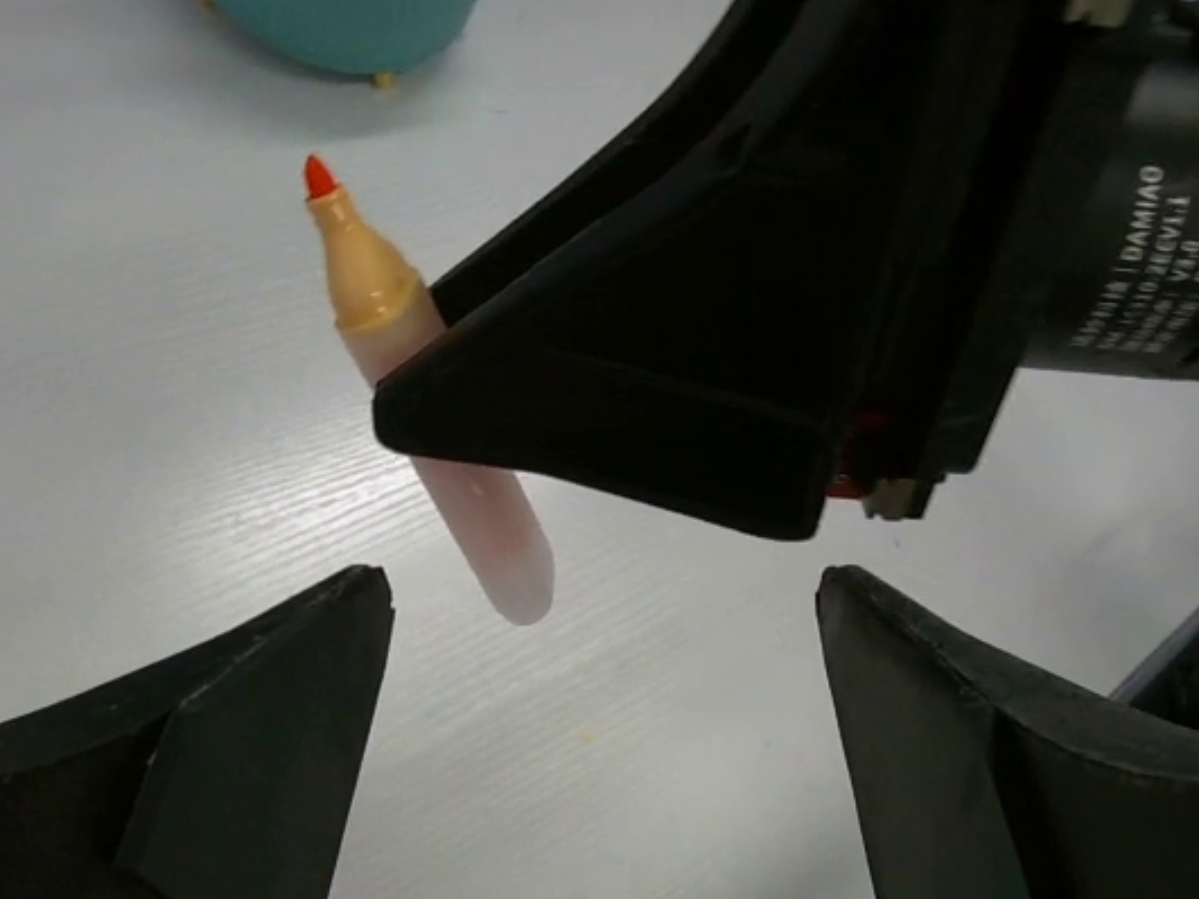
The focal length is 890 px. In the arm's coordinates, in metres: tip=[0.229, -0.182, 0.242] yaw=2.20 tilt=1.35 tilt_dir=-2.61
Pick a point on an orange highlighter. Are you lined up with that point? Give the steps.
Orange highlighter: pixel (387, 315)
Where the gripper would land, going straight down: (389, 761)
Error right in the picture ~ -0.040 m
Error up in the picture ~ 0.042 m
Picture right, in the arm's axes = (cos(yaw), sin(yaw)) = (cos(2.20), sin(2.20)) = (-0.589, 0.808)
Picture up, in the arm's axes = (-sin(yaw), cos(yaw)) = (-0.808, -0.589)
Move = error right * picture right + error up * picture up = -0.040 * (-0.589, 0.808) + 0.042 * (-0.808, -0.589) = (-0.010, -0.057) m
Target = tip + move = (0.229, -0.182) + (-0.010, -0.057) = (0.219, -0.239) m
Distance to move = sqrt((-0.010)**2 + (-0.057)**2) = 0.058 m
Lined up (within 0.02 m)? 0.058 >= 0.02, so no
